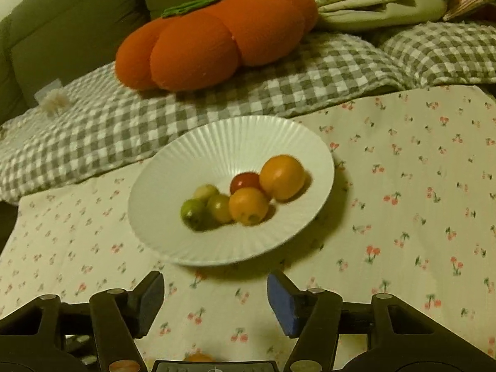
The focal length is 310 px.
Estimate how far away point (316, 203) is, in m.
0.247
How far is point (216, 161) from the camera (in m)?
0.362
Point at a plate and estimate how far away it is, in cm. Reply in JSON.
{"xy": [216, 151], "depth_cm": 36.7}
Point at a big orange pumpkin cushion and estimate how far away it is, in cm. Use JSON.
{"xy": [195, 49], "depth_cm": 37.4}
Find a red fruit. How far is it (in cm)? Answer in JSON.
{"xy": [249, 179], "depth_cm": 29.4}
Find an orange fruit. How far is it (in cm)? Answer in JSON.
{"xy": [281, 175], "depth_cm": 26.9}
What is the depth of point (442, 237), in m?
0.210
